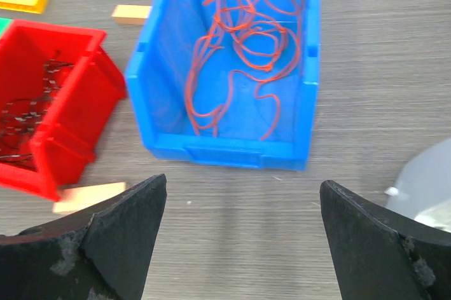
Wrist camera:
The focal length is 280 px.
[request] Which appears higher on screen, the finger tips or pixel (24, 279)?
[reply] the finger tips
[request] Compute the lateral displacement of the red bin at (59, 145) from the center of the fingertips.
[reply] left 175 mm
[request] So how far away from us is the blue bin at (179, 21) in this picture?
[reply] approximately 284 mm
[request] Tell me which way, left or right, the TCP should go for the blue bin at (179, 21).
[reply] left
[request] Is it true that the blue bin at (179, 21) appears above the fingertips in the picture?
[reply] yes
